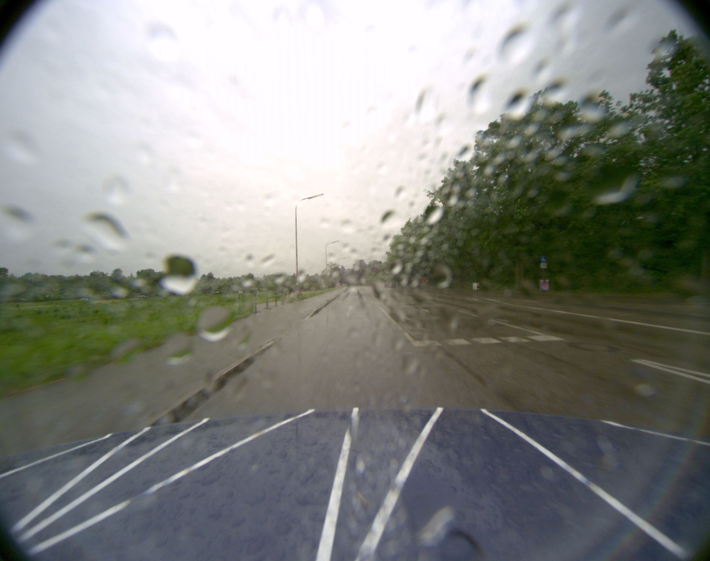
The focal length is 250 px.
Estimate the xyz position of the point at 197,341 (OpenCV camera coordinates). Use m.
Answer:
(-4.30, 1.59, 6.74)

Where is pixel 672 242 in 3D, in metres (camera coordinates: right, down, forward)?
(22.02, -2.87, 17.38)

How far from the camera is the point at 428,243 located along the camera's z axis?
1480 inches

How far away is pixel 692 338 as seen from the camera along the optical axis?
6.17m

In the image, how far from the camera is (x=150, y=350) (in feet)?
18.0

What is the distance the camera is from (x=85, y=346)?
524cm

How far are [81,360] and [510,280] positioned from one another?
34.0 meters

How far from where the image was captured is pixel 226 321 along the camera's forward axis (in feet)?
30.4

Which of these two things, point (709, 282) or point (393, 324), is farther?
point (709, 282)

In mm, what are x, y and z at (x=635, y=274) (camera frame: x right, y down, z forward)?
(19547, -636, 17481)

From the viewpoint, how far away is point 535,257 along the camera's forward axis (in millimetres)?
25709

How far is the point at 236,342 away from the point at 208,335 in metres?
1.28

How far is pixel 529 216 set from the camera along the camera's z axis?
64.6ft

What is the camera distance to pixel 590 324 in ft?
27.3

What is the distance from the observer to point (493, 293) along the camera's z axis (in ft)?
88.4

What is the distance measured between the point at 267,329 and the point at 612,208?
21.9m

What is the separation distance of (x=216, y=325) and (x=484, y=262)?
38674mm

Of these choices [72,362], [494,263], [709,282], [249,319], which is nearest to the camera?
[72,362]

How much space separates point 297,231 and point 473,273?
1174 inches

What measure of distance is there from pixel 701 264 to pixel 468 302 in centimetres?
1315

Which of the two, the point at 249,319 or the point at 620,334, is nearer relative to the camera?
the point at 620,334

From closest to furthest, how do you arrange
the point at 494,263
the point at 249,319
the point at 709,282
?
the point at 249,319 → the point at 709,282 → the point at 494,263

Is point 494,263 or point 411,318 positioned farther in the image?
point 494,263
